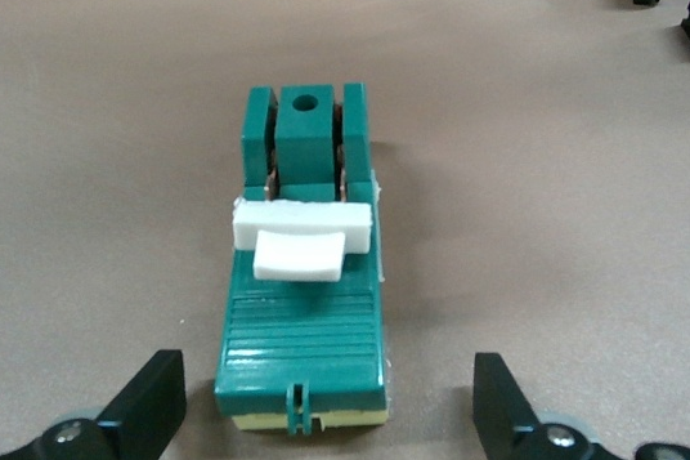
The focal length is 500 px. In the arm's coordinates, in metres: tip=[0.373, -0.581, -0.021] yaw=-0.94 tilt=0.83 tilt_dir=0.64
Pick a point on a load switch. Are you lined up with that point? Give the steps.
Load switch: pixel (307, 266)
Going straight down, the gripper lands at: (328, 381)
Offset right in the image ≈ -0.002 m
Offset up in the image ≈ 0.010 m
Image right, in the arm's axes = (cos(yaw), sin(yaw)) = (cos(-0.94), sin(-0.94)) = (0.590, -0.808)
Image up, in the arm's axes = (-sin(yaw), cos(yaw)) = (0.808, 0.590)
Move = offset right × image right + offset up × image up = -0.002 × (0.590, -0.808) + 0.010 × (0.808, 0.590) = (0.007, 0.008) m
Target = tip + move = (0.373, -0.581) + (0.007, 0.008) = (0.380, -0.573) m
Length of the move = √(0.007² + 0.008²) = 0.011 m
Lined up (within 0.02 m)? 0.011 < 0.02, so yes
